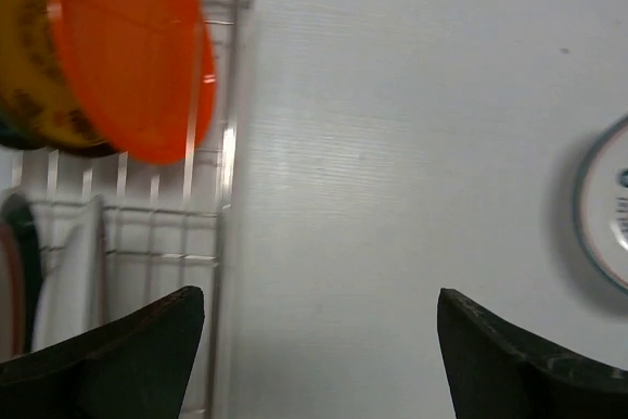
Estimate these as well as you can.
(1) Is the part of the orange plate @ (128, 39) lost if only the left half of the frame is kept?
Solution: no
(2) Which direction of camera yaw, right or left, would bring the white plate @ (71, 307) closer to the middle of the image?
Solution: left
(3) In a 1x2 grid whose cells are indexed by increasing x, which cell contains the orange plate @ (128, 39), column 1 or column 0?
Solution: column 0
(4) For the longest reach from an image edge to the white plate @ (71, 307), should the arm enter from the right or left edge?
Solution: right
